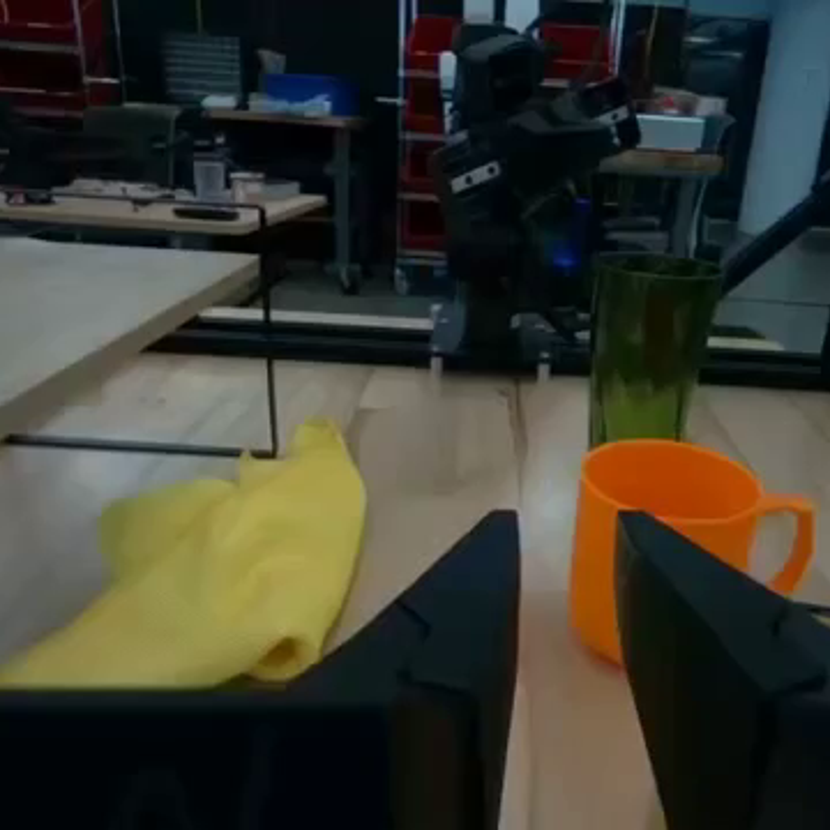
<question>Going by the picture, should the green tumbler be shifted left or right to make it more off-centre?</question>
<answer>Right.</answer>
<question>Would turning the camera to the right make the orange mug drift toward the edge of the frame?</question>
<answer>No.</answer>
